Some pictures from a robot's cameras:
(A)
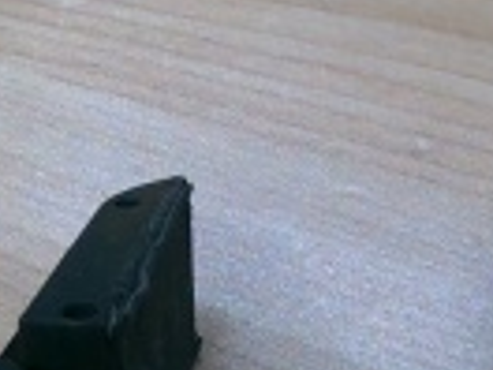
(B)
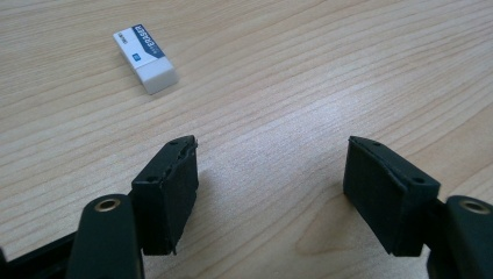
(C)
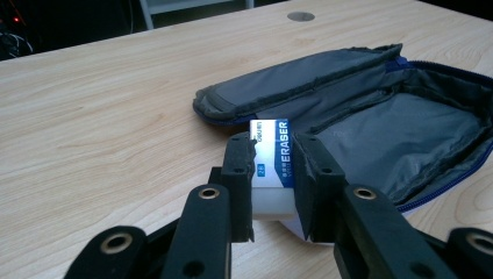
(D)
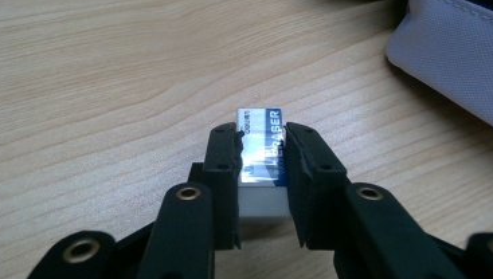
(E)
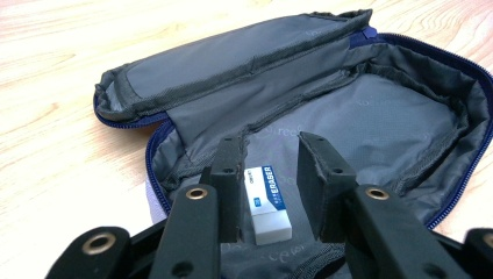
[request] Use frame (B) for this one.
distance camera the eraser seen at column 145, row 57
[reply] about 129 mm
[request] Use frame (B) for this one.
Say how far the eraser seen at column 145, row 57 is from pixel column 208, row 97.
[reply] about 38 mm
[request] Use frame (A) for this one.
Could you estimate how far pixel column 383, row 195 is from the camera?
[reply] about 120 mm
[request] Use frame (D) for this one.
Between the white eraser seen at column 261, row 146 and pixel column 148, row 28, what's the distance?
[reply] about 103 mm
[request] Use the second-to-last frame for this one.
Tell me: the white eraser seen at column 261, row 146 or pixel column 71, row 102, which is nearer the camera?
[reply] the white eraser seen at column 261, row 146
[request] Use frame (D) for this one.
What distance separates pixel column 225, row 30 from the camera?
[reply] about 155 mm
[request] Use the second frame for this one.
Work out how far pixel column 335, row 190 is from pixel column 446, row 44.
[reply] about 124 mm
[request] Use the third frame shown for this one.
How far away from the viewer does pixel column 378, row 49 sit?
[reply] about 281 mm
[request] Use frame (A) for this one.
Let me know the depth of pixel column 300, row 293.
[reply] about 113 mm
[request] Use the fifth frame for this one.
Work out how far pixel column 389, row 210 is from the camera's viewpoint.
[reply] about 61 mm
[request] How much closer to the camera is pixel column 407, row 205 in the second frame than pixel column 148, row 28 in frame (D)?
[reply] 92 mm
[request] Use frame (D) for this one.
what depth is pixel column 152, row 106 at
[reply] about 128 mm
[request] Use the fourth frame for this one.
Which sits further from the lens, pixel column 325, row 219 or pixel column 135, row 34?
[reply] pixel column 135, row 34
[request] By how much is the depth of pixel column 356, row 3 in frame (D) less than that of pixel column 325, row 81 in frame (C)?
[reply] 59 mm
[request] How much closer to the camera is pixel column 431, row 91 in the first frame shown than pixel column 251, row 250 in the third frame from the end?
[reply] 37 mm
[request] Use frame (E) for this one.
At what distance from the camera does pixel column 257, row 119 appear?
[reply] about 183 mm
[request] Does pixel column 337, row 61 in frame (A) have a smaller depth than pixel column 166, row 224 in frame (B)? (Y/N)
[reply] N
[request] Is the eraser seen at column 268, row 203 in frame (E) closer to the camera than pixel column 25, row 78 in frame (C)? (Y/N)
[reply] Y
